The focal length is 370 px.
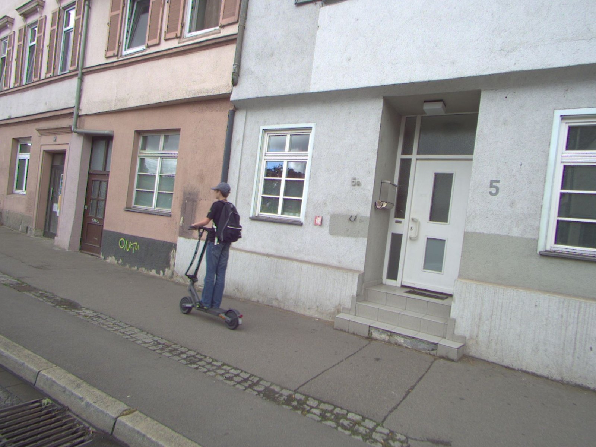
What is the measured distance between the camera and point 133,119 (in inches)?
350

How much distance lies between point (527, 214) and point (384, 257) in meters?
2.31

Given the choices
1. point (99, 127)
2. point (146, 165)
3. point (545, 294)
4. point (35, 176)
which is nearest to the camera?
point (545, 294)

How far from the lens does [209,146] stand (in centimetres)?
750

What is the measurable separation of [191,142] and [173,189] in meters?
1.18

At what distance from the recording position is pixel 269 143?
6.94 m

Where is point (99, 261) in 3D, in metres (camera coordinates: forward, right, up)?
(9.00, -4.80, -0.89)

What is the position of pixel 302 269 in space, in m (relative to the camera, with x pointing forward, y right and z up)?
(6.01, 0.08, -0.73)

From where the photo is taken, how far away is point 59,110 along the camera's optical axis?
34.9ft

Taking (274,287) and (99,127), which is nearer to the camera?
(274,287)

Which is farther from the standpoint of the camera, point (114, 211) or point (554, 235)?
point (114, 211)

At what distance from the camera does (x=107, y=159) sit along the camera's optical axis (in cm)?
974

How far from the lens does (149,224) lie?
27.3 ft

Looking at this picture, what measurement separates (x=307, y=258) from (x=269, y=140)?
230cm

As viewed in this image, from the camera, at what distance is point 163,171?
8.45 meters

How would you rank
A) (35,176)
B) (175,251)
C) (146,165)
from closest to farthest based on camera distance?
(175,251)
(146,165)
(35,176)

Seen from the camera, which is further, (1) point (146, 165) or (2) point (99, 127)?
(2) point (99, 127)

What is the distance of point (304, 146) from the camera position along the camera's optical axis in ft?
22.4

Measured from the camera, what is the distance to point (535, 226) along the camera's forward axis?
445cm

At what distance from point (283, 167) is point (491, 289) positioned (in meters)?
3.88

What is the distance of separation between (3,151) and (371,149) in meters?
13.8

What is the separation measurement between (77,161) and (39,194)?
7.77ft

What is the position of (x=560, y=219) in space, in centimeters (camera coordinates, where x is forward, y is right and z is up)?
(439, 318, 4)
